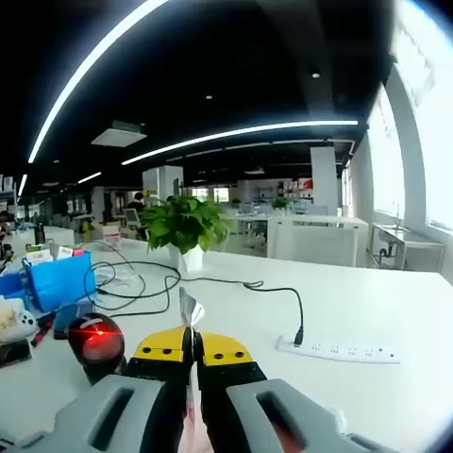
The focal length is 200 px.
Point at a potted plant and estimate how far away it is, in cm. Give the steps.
Location: (186, 224)
Endpoints: (149, 246), (224, 220)
Size in the image = sqrt((224 - 149)**2 + (246 - 220)**2) = 79 px
Real size ~ 31.3 cm
Depth = focal length * real size / size in the image = 200 * 31.3 / 79 = 79.2 cm
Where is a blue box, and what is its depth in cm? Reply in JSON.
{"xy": [56, 280], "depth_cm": 46.0}
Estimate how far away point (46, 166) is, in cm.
431.5
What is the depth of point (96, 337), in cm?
22.6
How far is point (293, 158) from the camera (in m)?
4.726
